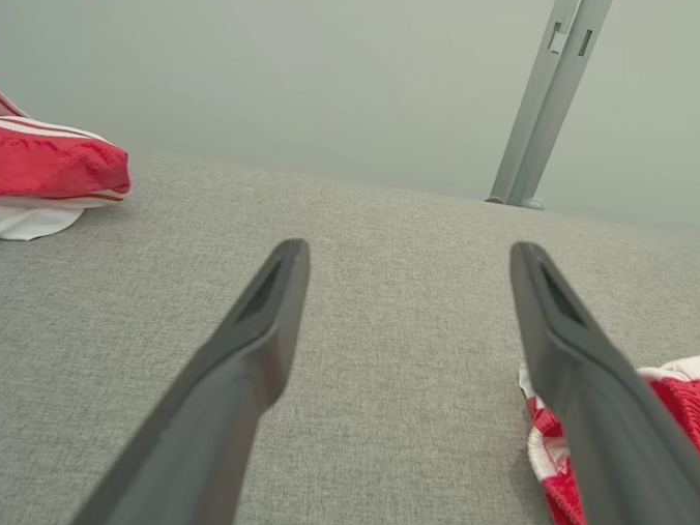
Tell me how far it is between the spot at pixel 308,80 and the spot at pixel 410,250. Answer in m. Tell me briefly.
Estimated: 0.414 meters.

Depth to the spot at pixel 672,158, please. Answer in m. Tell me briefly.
Its depth is about 0.734 meters.

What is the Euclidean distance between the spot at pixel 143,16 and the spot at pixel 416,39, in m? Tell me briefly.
They're about 0.348 meters apart.

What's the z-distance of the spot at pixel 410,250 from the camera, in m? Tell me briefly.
Roughly 0.352 meters from the viewpoint.

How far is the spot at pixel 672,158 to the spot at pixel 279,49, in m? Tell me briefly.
Approximately 0.608 meters.

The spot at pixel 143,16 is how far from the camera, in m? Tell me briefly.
It's roughly 0.633 meters from the lens.

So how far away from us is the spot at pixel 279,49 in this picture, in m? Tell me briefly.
Its depth is about 0.653 meters.

